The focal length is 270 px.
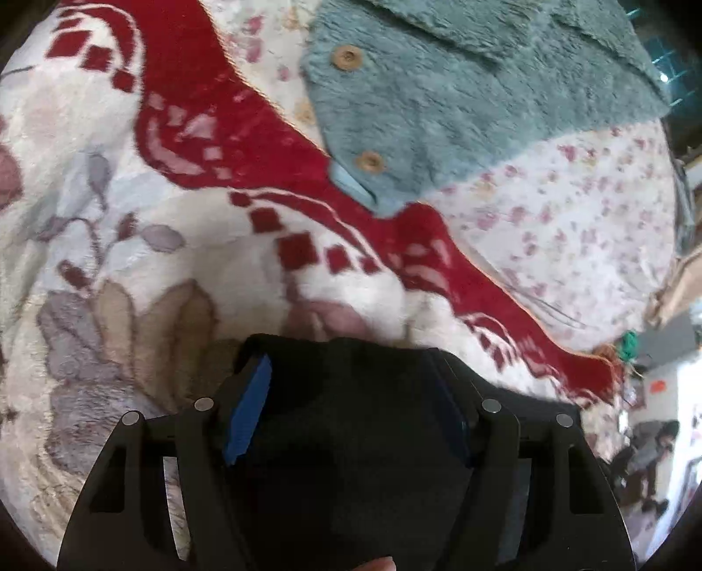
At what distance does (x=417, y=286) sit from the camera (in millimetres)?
211

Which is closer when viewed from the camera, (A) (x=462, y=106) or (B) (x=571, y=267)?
(A) (x=462, y=106)

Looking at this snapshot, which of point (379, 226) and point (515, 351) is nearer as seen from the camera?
point (379, 226)

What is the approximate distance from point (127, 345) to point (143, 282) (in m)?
0.036

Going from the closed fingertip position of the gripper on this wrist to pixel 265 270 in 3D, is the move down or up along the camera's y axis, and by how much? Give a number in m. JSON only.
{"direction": "up", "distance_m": 0.045}

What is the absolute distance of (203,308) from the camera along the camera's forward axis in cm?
12.8

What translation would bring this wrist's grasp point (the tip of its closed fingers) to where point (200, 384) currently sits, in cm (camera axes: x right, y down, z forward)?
(-7.1, 1.2, -2.0)

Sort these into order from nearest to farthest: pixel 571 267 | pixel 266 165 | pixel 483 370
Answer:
pixel 266 165 → pixel 483 370 → pixel 571 267

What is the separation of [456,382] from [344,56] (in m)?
0.270

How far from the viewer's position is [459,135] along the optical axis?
0.731 ft

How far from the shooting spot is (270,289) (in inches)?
6.13

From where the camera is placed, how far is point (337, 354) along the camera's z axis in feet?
0.524

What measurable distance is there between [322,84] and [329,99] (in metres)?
0.017

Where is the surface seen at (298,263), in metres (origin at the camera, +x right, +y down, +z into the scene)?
(-0.032, -0.016, 0.173)

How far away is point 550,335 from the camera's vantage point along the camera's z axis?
0.464 meters

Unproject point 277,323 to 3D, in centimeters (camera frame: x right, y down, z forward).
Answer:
(-4.0, 2.1, 15.0)

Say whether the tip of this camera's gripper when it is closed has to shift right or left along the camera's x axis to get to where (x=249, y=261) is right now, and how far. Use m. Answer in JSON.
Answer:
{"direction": "left", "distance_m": 0.059}

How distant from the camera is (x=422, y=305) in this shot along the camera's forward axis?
0.198 m

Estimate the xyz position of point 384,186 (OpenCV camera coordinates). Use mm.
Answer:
(37, -103, 261)

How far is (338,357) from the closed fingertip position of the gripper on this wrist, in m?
0.030

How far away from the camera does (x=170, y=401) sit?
9.8 cm

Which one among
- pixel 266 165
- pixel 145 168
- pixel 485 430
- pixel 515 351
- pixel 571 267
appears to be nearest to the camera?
pixel 485 430

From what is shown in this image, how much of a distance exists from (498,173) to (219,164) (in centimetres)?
29.8

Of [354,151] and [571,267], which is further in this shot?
[571,267]

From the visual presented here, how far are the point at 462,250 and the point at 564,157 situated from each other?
0.220 metres

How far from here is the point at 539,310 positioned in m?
0.407

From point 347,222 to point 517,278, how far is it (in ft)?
0.994
